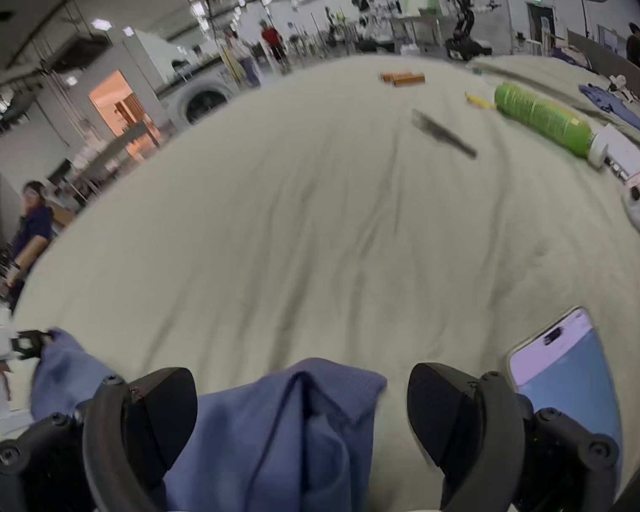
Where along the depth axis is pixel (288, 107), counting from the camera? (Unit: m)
0.448 metres

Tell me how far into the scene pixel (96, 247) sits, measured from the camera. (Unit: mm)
366 millimetres

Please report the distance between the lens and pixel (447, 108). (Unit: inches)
10.8 inches

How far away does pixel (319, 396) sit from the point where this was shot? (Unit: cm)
11.5 centimetres

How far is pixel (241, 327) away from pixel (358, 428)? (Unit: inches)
4.1 inches

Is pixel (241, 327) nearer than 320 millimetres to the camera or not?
Yep

